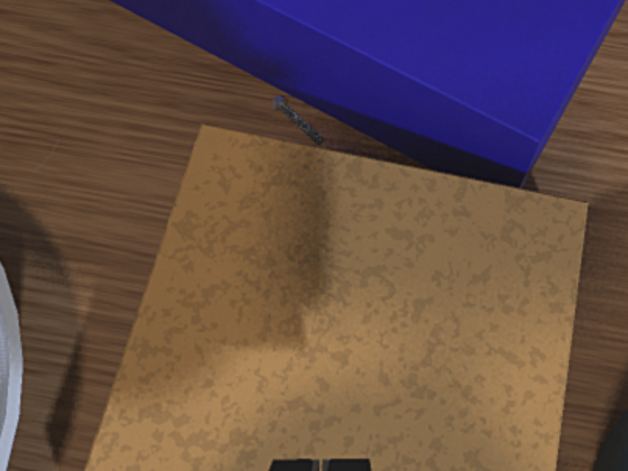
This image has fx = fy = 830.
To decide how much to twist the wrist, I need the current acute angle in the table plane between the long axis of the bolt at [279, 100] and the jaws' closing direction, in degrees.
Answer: 46
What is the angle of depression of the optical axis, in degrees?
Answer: 69
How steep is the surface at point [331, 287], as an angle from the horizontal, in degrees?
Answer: 0
